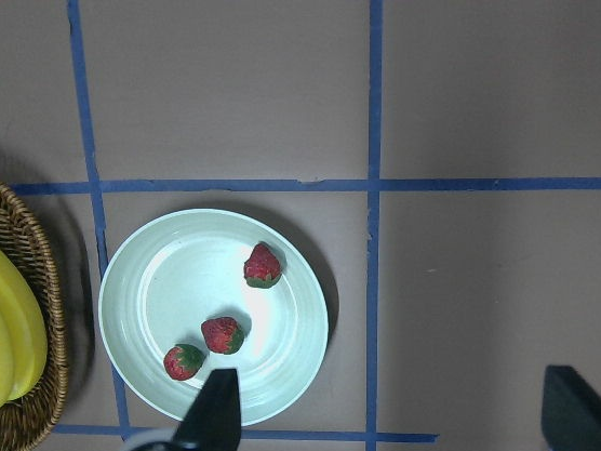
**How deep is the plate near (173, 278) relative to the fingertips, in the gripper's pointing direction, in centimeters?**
27.2 cm more.

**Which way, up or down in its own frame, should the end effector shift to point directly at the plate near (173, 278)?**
It's down.

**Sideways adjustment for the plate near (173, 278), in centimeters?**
About 17.3 cm left, I think.

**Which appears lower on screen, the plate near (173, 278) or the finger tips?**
In the frame, the finger tips appear lower than the plate near (173, 278).

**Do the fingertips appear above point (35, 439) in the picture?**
Yes.

